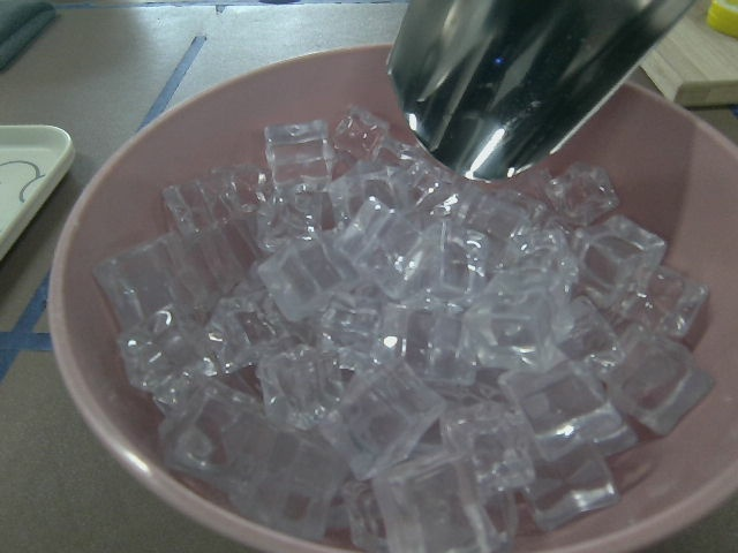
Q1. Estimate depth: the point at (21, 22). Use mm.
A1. 465 millimetres.

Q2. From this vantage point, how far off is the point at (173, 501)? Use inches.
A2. 3.9 inches.

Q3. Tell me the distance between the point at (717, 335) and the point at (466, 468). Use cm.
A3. 8.9 centimetres.

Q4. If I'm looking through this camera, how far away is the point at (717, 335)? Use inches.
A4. 6.4 inches.

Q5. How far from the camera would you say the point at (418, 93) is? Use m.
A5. 0.182 metres.

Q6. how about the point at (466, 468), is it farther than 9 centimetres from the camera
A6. Yes.

